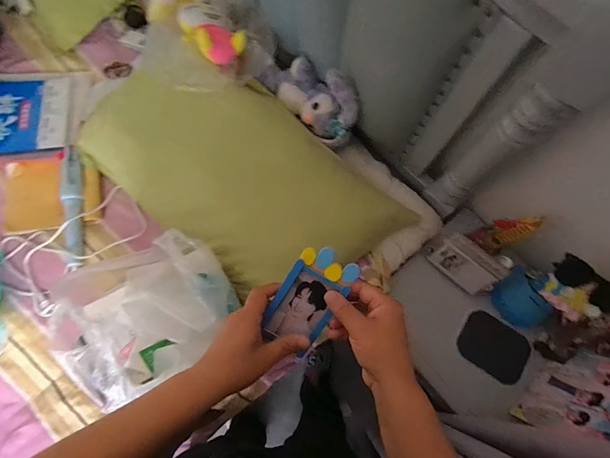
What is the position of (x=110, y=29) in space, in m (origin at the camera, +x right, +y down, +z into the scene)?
(-0.514, -0.527, 0.877)

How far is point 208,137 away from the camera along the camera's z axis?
0.72 meters

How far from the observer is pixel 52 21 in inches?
32.94

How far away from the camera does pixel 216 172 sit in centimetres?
71.3

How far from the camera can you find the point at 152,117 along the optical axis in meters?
0.70

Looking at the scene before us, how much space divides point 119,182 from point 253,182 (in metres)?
0.30

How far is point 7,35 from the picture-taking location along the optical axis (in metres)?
0.86

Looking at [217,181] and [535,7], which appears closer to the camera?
[535,7]

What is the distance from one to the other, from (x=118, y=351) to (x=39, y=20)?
867mm

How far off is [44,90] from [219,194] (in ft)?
1.66

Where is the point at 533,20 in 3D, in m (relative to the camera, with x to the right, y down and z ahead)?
(0.292, -0.265, 0.406)

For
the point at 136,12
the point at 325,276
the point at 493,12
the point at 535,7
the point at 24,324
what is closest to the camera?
the point at 325,276

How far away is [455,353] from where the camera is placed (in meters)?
0.74

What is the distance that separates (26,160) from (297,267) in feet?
2.50

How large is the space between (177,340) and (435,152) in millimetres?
641

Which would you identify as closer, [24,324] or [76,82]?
[24,324]

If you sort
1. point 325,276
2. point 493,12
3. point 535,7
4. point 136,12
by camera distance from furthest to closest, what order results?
point 136,12, point 493,12, point 535,7, point 325,276

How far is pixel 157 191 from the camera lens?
0.71 metres

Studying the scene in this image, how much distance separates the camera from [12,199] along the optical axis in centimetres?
72.9

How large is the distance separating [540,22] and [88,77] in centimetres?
93.2

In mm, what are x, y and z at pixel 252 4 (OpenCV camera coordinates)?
(-120, -516, 750)

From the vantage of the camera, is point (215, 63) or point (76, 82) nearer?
point (215, 63)

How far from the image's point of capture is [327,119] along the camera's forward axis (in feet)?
2.45
